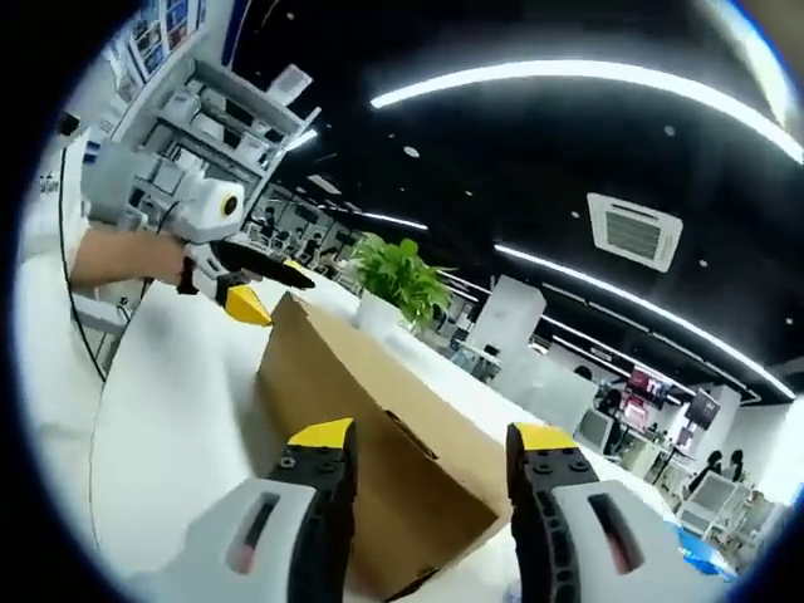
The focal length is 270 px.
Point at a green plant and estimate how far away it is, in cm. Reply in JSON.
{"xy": [392, 270], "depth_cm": 78.2}
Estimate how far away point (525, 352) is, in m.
1.202
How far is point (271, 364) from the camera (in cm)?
24.9
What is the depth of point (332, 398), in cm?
16.9
